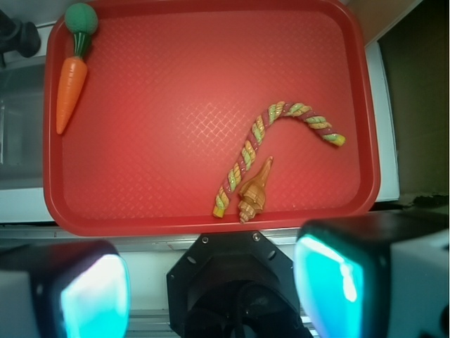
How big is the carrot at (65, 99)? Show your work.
Actual size ≈ 9.6 cm
Edge pixels: (56, 132), (78, 57)
Apparent size = √((78 - 56)² + (132 - 57)²) = 78 px
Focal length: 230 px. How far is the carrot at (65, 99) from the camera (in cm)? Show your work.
Distance from the camera = focal length × actual size / apparent size = 230 × 9.6 / 78 = 28.3 cm
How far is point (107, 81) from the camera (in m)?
0.292
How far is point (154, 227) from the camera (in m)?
0.267
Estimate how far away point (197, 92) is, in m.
0.293
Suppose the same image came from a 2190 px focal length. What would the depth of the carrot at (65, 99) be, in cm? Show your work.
Distance from the camera = focal length × actual size / apparent size = 2190 × 9.6 / 78 = 269.5 cm
